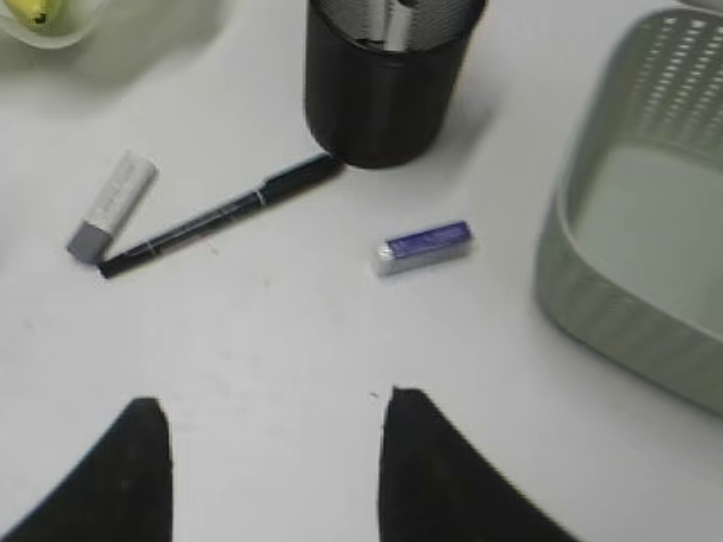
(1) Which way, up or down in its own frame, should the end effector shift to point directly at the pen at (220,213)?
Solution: down
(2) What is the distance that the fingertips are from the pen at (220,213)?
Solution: around 30.8cm
